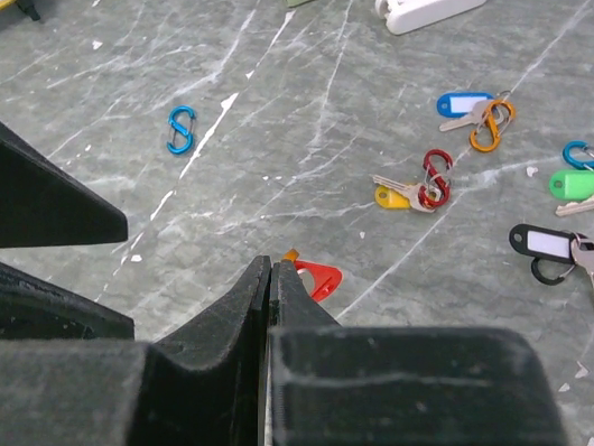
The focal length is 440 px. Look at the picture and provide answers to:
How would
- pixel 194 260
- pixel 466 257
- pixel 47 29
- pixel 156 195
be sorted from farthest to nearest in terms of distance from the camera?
1. pixel 47 29
2. pixel 156 195
3. pixel 194 260
4. pixel 466 257

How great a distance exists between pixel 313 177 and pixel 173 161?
125 mm

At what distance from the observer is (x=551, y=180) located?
12.99 inches

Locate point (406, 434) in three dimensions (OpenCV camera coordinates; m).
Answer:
(0.007, 0.014, 0.030)

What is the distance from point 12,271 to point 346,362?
0.403ft

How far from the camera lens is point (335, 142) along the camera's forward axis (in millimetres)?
372

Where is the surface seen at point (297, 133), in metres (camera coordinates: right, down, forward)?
(0.000, -0.077, 0.381)

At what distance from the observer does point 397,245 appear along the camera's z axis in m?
0.328

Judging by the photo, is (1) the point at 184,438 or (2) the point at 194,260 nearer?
(1) the point at 184,438

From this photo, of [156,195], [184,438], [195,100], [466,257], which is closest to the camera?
[184,438]

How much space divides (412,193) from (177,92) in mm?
241

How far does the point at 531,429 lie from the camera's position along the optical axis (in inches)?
1.17

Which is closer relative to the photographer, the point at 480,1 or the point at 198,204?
the point at 198,204

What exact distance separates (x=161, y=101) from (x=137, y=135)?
0.137 ft

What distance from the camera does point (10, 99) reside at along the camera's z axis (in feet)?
1.443

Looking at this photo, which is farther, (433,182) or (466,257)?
(433,182)

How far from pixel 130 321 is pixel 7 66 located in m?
0.450

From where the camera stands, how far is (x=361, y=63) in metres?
0.406

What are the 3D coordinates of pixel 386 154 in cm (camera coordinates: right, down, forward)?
(7.3, -5.7, 36.2)

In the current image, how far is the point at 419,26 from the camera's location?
1.354 feet

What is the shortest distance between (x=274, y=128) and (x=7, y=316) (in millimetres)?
292

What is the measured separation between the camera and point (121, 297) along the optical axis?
1.101 ft

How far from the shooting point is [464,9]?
413 mm
